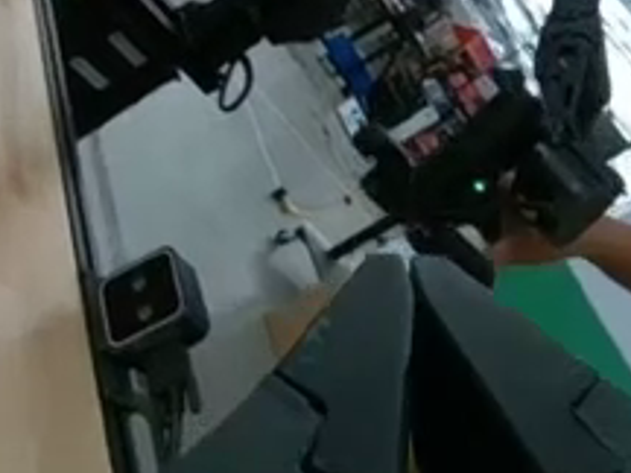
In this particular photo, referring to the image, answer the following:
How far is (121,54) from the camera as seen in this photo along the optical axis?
88.0 centimetres

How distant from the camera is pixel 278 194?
424.5 cm

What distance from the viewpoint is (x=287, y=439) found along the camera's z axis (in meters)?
0.07

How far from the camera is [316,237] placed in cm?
416.3

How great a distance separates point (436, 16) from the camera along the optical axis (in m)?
4.20

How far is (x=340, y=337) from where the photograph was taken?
0.08m

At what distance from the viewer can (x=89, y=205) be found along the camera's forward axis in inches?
22.66

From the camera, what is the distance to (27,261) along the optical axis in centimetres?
47.9

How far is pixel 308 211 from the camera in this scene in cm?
417.8
